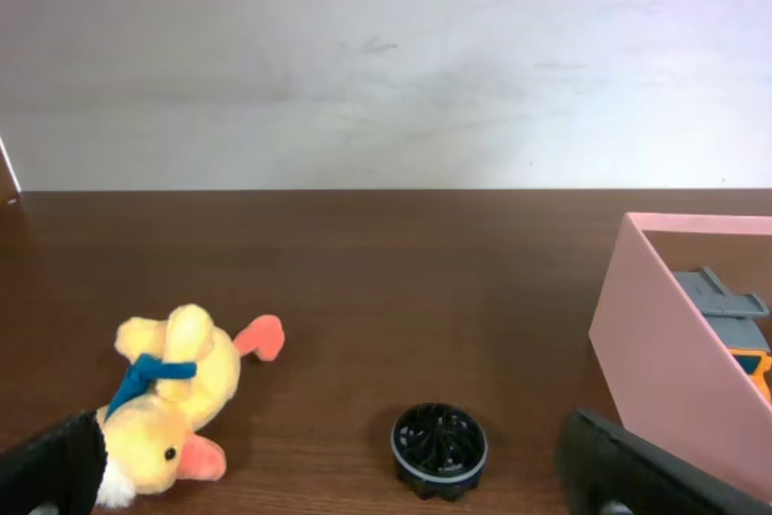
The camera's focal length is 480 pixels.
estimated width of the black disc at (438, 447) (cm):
5.1
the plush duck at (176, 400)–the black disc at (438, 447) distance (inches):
5.8
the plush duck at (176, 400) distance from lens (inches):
10.6
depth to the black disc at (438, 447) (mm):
262
